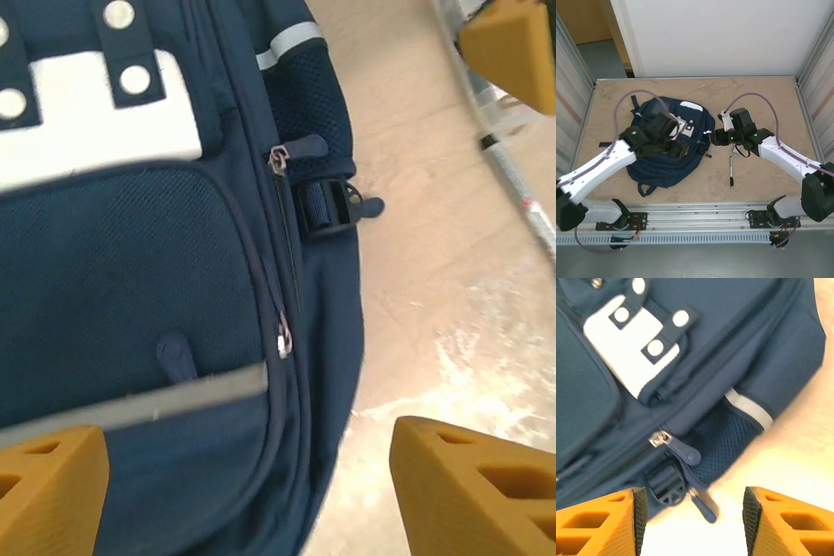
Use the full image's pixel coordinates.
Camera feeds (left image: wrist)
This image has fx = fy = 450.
(1) Moving forward 10 cm along where it's aimed, does the hand stay short of the pen located at (547,232)?
(1) Yes
(2) No
Solution: 1
(2) Looking at this frame, should the TCP go left to align with the pen located at (547,232)?
(1) No
(2) Yes
Solution: 1
